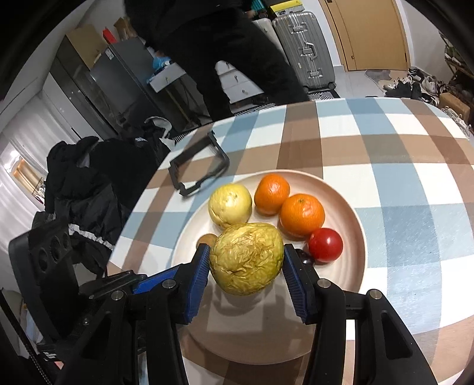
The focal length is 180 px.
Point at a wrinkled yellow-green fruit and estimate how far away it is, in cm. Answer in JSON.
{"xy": [246, 259], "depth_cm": 10.4}
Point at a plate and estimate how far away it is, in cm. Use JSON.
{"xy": [255, 329], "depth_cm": 14.5}
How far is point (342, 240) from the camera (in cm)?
14.7
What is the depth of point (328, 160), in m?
0.237
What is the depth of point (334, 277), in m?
0.144
